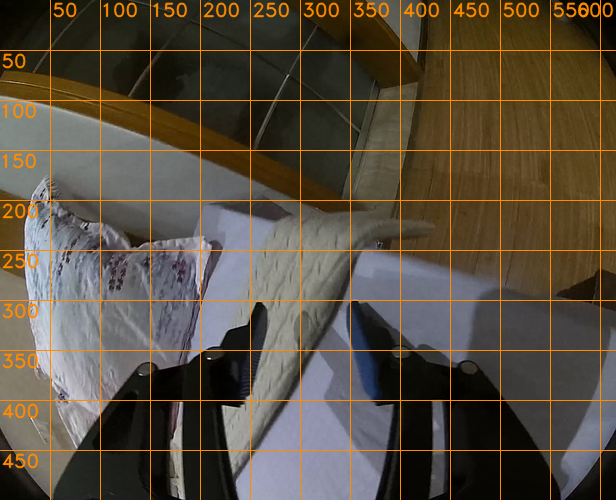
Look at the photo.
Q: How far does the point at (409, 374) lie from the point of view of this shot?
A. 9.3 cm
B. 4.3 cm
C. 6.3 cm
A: C
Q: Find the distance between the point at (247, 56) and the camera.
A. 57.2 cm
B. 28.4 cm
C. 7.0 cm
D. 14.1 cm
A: A
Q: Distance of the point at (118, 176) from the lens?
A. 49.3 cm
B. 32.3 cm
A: B
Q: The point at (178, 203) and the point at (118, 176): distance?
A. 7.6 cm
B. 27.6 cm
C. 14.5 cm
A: C
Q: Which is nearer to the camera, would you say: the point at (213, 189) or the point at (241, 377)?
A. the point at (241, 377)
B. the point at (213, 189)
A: A
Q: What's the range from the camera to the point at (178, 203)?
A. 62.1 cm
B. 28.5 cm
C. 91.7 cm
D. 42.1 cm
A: D
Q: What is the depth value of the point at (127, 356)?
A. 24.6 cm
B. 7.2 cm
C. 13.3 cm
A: A
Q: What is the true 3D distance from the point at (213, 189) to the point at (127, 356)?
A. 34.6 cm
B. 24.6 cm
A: A
